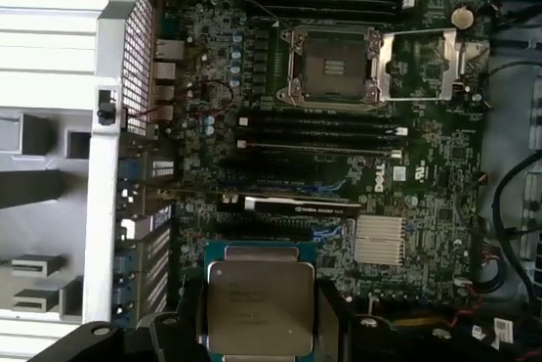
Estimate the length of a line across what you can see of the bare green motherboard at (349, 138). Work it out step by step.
Physical size ~ 29.4 cm
Edges: (169, 136), (480, 140)
Apparent size = sqrt((480 - 169)**2 + (140 - 136)**2) = 311 px
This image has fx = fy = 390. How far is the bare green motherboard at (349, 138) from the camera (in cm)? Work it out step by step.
Depth = focal length * physical size / apparent size = 390 * 29.4 / 311 = 36.9 cm
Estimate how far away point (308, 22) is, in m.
0.359
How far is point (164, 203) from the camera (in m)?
0.326
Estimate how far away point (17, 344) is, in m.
0.410
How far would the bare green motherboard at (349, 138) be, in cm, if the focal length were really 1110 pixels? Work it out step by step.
Depth = focal length * physical size / apparent size = 1110 * 29.4 / 311 = 104.9 cm
